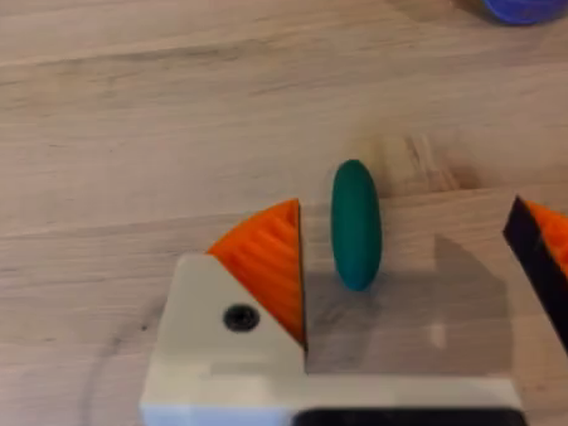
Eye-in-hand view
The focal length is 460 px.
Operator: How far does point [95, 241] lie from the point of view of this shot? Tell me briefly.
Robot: Somewhere near 270 millimeters.
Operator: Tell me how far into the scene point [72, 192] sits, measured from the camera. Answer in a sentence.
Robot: The camera is 275 millimeters from point [72, 192].
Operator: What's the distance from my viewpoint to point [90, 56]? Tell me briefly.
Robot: About 289 millimeters from the camera.
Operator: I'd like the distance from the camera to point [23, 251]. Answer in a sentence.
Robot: The camera is 268 millimeters from point [23, 251].
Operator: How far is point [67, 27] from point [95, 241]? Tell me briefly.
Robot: Close to 135 millimeters.
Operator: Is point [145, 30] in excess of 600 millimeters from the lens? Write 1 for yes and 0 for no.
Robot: 0
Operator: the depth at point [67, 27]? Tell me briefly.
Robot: About 289 millimeters.
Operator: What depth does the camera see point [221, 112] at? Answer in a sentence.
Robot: Its depth is about 286 millimeters.
